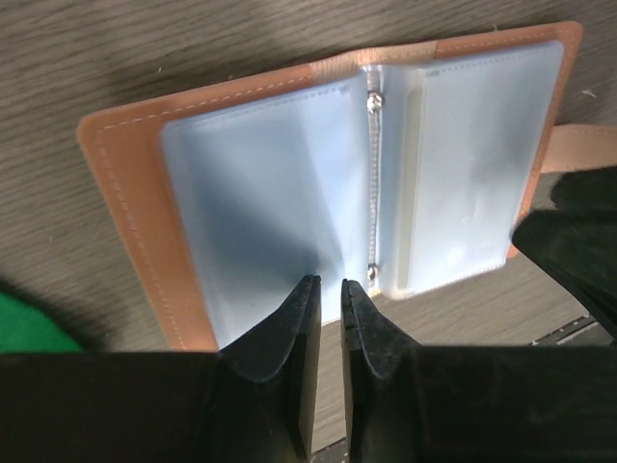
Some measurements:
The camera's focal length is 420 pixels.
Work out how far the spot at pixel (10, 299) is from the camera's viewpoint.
~12.6 centimeters
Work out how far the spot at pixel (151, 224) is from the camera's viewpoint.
~12.4 centimeters
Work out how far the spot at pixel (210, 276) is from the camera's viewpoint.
~13.9 centimeters
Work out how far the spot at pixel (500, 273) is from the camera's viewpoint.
~21.3 centimeters
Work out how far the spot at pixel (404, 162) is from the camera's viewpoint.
~14.0 centimeters
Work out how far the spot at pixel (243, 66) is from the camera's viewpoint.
~11.4 centimeters
